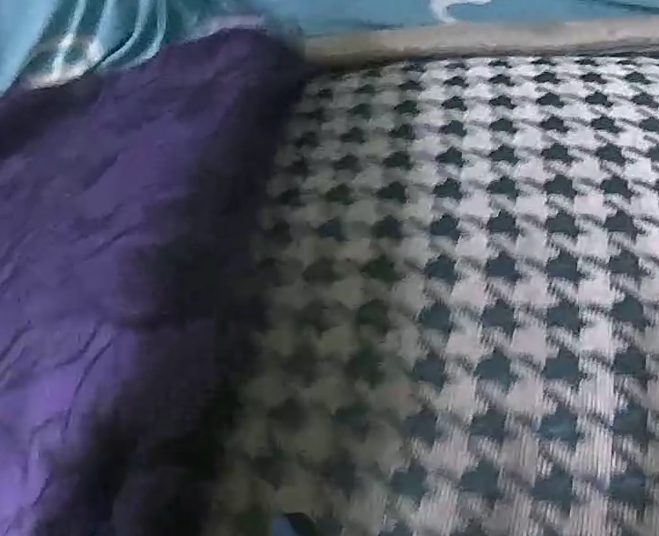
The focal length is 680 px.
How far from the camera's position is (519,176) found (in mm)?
283

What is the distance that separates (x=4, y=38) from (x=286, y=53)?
24.1 cm

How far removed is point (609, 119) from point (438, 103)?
86 mm

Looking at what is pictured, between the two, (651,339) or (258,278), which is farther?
(258,278)

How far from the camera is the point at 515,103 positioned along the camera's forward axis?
32.0 cm

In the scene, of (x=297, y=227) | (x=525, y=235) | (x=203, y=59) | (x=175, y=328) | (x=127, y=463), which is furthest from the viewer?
(x=203, y=59)

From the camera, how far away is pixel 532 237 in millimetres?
259

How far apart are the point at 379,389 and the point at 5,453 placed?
13.4cm

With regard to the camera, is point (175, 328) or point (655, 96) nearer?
point (175, 328)

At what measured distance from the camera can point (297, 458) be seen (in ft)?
0.73

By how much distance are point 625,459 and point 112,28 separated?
39.5cm

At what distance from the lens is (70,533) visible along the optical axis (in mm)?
184

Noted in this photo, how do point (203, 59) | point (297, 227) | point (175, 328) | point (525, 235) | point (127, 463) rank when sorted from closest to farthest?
point (127, 463) < point (175, 328) < point (525, 235) < point (297, 227) < point (203, 59)

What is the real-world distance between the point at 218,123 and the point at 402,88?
11.0cm

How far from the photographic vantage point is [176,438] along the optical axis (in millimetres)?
210

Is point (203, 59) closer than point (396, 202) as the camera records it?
No

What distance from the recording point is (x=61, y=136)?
0.32 m

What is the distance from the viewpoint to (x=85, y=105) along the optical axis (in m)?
0.35

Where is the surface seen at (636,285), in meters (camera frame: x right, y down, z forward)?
(0.113, 0.003, 0.231)

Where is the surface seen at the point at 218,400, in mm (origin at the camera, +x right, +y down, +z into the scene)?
(-39, 47, 236)

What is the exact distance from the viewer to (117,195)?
0.27 meters

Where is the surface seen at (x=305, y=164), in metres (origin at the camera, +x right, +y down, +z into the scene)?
(-0.010, -0.050, 0.324)

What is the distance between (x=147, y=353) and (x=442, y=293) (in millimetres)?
110
